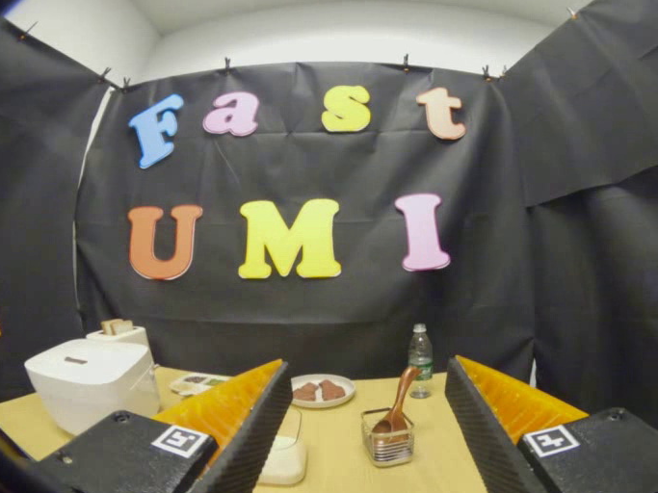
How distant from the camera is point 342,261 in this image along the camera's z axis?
101.2 cm

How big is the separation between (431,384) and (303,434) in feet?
1.155

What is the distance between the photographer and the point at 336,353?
37.83 inches

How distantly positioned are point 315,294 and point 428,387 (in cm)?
48.8

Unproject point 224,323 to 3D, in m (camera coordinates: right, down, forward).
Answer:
(-0.354, 0.289, 0.968)

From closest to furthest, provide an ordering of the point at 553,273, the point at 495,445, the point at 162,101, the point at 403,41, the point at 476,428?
the point at 495,445 → the point at 476,428 → the point at 553,273 → the point at 162,101 → the point at 403,41

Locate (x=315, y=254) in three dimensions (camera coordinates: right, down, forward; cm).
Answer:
(-4.5, 3.1, 101.9)

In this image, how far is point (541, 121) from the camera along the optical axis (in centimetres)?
85.7

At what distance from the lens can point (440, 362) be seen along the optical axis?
962mm

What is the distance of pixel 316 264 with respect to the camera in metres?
1.013

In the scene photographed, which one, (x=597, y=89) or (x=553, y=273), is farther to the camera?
(x=553, y=273)

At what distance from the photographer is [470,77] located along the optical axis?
110.4 cm

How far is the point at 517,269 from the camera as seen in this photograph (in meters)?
0.962

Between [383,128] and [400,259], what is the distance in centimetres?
56.5

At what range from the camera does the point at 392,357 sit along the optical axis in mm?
964

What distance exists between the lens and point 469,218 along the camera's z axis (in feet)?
3.344

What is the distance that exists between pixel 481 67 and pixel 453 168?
2.566 feet

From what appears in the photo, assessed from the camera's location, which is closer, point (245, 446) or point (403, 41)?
point (245, 446)

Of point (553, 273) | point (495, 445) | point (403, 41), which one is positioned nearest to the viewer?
point (495, 445)

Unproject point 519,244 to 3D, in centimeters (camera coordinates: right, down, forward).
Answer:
(69.2, -0.8, 97.1)

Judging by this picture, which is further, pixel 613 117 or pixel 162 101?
pixel 162 101

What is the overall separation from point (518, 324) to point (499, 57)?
1.584m

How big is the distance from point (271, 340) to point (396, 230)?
58.8 cm
